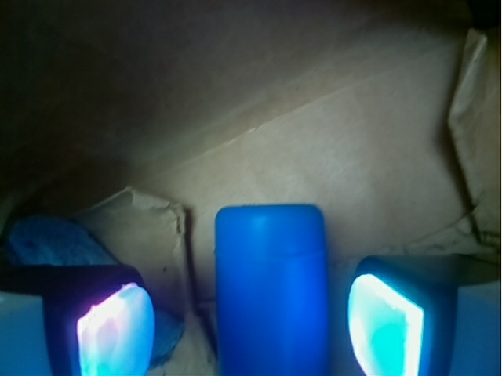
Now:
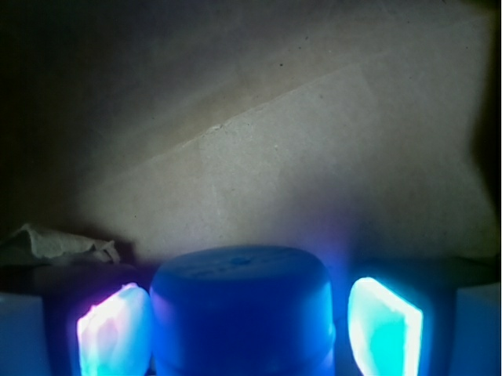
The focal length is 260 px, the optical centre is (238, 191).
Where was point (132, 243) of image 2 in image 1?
[191, 209]
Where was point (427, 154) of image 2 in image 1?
[399, 147]
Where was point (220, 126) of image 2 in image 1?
[255, 129]
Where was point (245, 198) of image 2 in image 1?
[271, 177]
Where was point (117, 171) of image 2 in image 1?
[182, 159]
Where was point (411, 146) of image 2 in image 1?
[387, 142]
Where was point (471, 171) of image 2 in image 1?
[434, 158]
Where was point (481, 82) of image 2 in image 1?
[442, 96]
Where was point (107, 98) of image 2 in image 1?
[179, 110]
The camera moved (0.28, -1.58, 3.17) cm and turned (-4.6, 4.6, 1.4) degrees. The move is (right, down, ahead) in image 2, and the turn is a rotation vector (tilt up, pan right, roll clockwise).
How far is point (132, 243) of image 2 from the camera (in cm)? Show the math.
Same point in image 1: (191, 209)
Lens distortion: small
Corrected for the turn = (191, 209) rotated by (4.6, -4.6, -1.4) degrees = (169, 190)
Shift in y = 190 - 243 = -53 px
Pixels from centre = 190 - 191 = -1 px
Depth = (focal length · move down - pixels from centre · move ahead) / shift = (260 · (-1.58) - (-1) · 3.17) / (-53) = (-410.8 - (-3.17)) / (-53) = -407.63 / (-53) = 7.7 cm
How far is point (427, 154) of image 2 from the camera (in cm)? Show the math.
Same point in image 1: (399, 147)
Lens distortion: too large to triangulate
Estimated depth ≈ 6.4 cm
